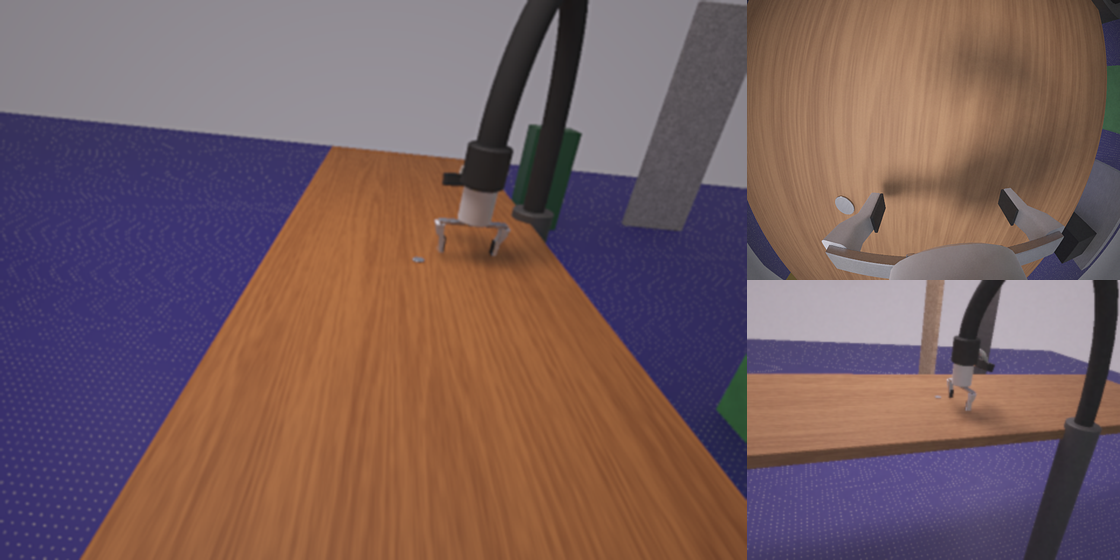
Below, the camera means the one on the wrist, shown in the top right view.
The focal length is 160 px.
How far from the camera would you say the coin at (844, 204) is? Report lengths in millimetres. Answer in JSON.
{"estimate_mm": 121}
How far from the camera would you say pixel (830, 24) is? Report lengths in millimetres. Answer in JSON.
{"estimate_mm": 86}
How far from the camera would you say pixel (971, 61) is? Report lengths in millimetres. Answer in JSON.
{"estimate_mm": 97}
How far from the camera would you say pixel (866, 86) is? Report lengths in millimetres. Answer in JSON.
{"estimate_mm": 100}
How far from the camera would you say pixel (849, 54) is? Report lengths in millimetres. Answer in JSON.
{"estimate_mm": 94}
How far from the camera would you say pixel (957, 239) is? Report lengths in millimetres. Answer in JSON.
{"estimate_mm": 134}
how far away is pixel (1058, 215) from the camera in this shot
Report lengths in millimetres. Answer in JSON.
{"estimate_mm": 134}
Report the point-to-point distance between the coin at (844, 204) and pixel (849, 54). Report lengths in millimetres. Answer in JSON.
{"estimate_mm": 124}
